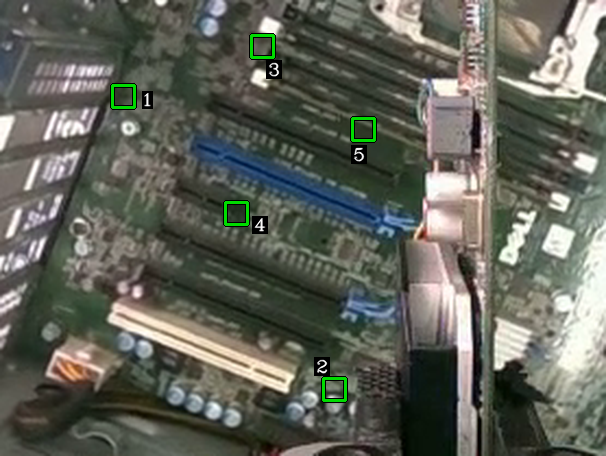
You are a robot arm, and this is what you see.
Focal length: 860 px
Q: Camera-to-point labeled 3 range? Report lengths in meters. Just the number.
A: 0.378
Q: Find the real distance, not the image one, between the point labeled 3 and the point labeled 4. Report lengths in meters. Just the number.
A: 0.075
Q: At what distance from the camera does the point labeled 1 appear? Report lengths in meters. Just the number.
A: 0.392
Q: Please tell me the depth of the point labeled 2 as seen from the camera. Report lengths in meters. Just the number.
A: 0.402
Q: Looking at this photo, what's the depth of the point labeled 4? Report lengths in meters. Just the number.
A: 0.394
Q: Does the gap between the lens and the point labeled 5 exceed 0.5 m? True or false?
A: false
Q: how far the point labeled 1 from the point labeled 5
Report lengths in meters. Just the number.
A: 0.108
